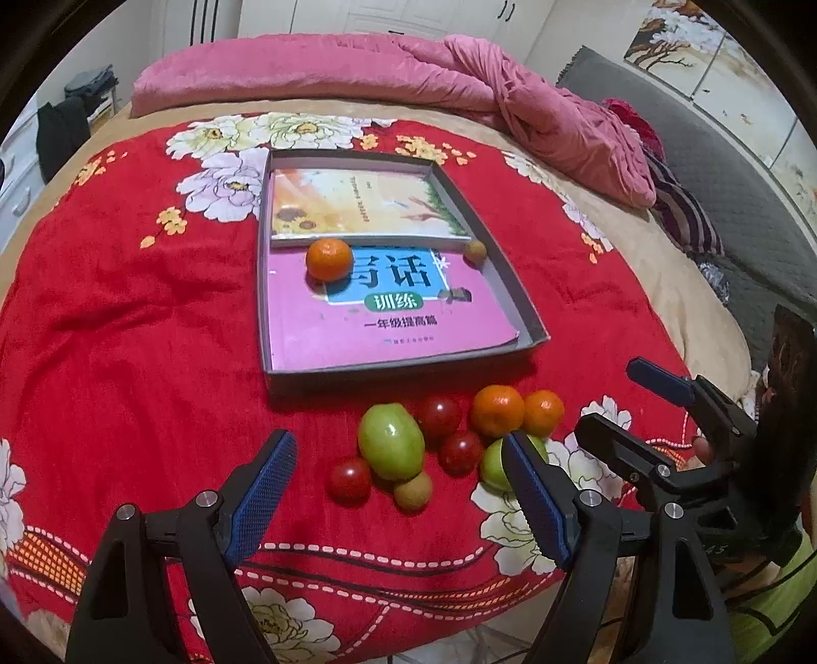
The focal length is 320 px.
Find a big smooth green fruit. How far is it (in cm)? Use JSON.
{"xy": [389, 436], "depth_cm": 18.5}
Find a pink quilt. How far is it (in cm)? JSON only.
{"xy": [483, 95], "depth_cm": 61.5}
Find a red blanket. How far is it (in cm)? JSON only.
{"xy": [131, 381], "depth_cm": 16.4}
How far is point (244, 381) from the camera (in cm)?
19.7
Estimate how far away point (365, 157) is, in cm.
35.6
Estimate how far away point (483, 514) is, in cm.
19.9
